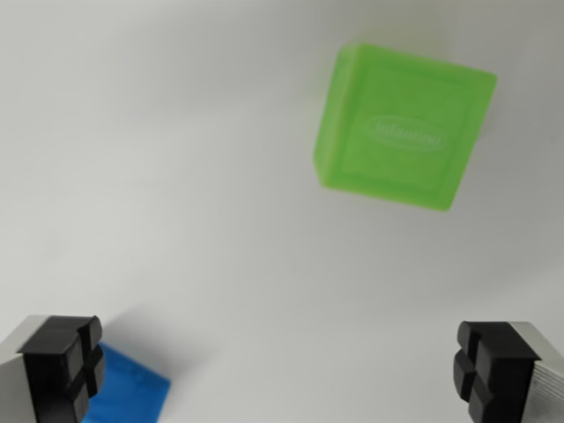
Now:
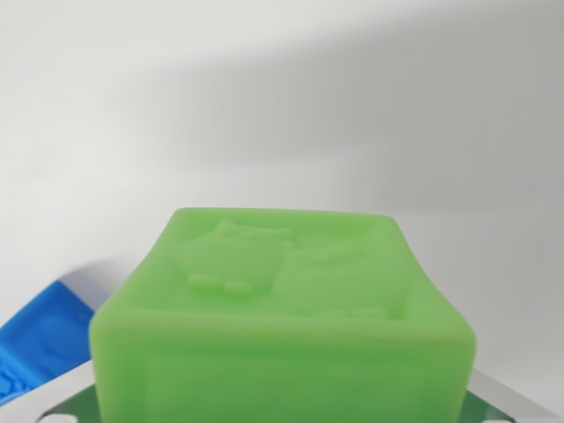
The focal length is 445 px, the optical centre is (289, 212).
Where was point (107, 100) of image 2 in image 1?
[93, 180]
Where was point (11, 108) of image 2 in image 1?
[18, 207]
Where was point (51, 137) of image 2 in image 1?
[56, 221]
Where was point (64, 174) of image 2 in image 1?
[75, 248]
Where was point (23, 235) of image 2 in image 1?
[55, 306]
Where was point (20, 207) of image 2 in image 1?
[47, 284]
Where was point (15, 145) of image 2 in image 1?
[29, 235]
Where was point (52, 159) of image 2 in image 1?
[62, 238]
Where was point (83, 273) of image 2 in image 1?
[112, 325]
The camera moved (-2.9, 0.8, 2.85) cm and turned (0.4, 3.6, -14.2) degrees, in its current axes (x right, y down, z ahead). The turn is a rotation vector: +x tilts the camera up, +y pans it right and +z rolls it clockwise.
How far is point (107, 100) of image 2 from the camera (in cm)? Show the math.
In image 1: (93, 180)
Lens distortion: small
Corrected for the turn = (93, 180) rotated by (-0.4, -3.6, 14.2) degrees = (73, 130)
Parallax in x = 73 − 107 = -34 px
Pixels from centre = 73 − 289 = -216 px
Depth = (focal length × move right − pixels from centre × move ahead) / parallax = (445 × (-2.9) − (-216) × 2.85) / (-34) = (-1290.5 − (-615.6)) / (-34) = -674.9 / (-34) = 19.8 cm
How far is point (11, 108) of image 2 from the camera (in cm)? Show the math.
In image 1: (18, 207)
Lens distortion: small
Corrected for the turn = (18, 207) rotated by (-0.4, -3.6, 14.2) degrees = (-12, 137)
Parallax in y = 137 − 108 = 29 px
Pixels from centre = 137 − 212 = -75 px
Depth = (focal length × move down − pixels from centre × move ahead) / parallax = (445 × 0.8 − (-75) × 2.85) / 29 = (356 − (-213.75)) / 29 = 569.75 / 29 = 19.6 cm
